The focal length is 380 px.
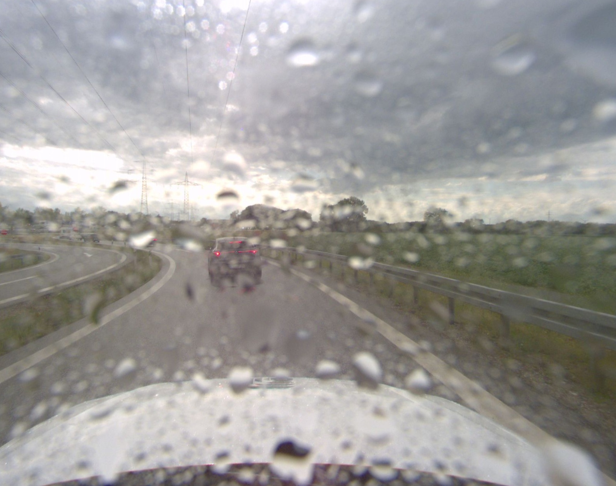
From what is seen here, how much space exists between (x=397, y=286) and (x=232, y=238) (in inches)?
199

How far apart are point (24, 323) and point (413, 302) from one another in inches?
287

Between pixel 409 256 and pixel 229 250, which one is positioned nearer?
pixel 229 250

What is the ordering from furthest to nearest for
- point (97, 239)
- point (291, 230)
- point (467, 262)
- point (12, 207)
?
point (97, 239)
point (12, 207)
point (467, 262)
point (291, 230)

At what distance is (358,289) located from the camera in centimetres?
1048

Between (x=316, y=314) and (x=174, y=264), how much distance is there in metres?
16.0

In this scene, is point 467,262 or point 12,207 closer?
point 467,262

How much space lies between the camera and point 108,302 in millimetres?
9095

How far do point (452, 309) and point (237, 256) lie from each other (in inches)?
257

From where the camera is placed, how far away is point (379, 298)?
8.84 meters

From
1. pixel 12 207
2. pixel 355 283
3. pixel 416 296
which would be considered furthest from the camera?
pixel 12 207

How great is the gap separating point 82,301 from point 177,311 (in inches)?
116

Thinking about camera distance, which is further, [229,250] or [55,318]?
[229,250]

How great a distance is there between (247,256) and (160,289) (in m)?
2.88

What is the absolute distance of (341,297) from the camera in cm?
894

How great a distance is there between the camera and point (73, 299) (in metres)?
8.74

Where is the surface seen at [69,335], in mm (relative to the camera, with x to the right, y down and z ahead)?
(-3972, 1526, 5793)

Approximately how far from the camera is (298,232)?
22840 millimetres

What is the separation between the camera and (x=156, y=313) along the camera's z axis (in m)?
7.51

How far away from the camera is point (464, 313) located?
7424mm

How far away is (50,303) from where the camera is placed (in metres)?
8.49

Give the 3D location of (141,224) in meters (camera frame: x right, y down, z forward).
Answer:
(-9.13, -1.02, 19.43)

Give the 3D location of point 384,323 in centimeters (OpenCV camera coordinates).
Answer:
(120, 130, 635)
